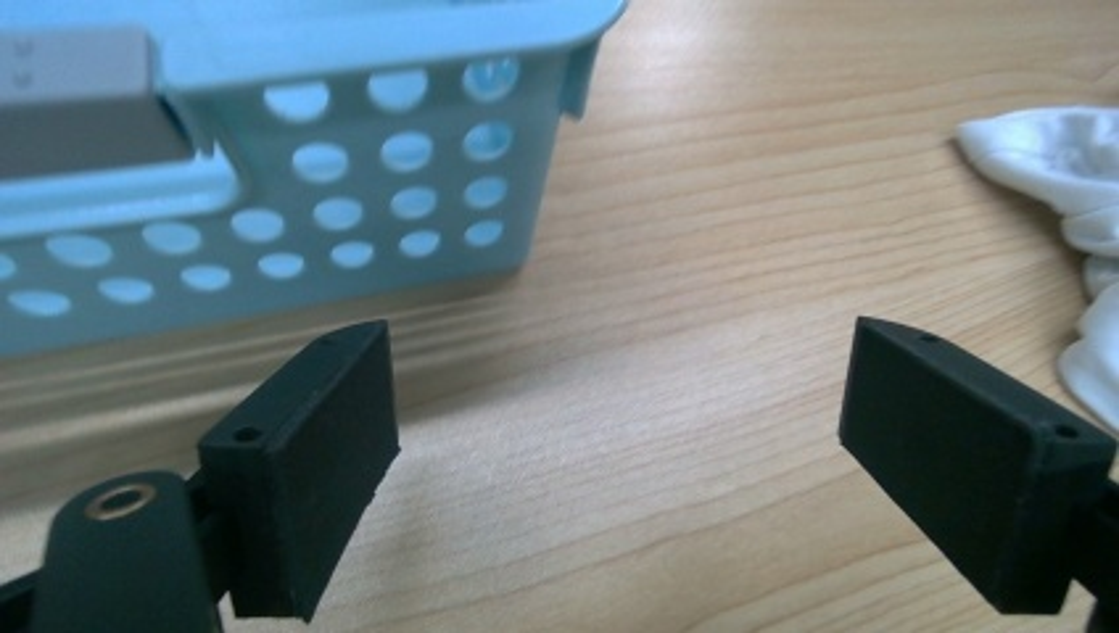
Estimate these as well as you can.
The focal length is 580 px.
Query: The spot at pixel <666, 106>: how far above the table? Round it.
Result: 0 cm
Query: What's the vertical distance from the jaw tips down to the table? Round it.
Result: 4 cm
